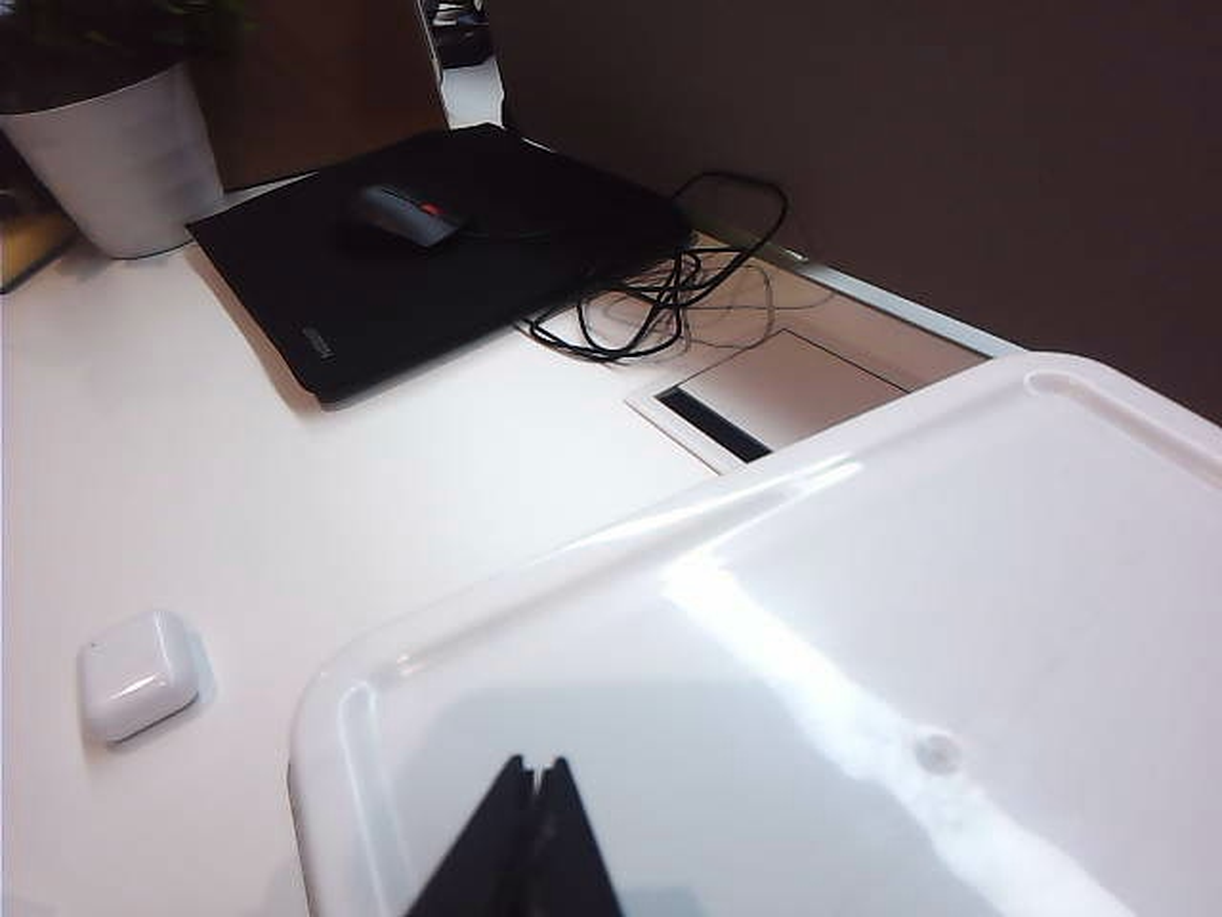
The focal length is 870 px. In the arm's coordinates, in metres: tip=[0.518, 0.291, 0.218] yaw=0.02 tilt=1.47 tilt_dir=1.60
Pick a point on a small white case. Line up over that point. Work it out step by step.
Small white case: pixel (138, 673)
Where the gripper would land: below the image
Gap right in the image ≈ -0.209 m
Gap up in the image ≈ 0.169 m
Image right, in the arm's axes = (cos(yaw), sin(yaw)) = (cos(0.02), sin(0.02)) = (1.000, 0.020)
Image up, in the arm's axes = (-sin(yaw), cos(yaw)) = (-0.020, 1.000)
Move = gap right × image right + gap up × image up = -0.209 × (1.000, 0.020) + 0.169 × (-0.020, 1.000) = (-0.212, 0.165) m
Target = tip + move = (0.518, 0.291) + (-0.212, 0.165) = (0.306, 0.456) m
Length of the move = √((-0.212)² + 0.165²) = 0.269 m
Lined up before the move (within 0.02 m)? 0.269 ≥ 0.02, so no
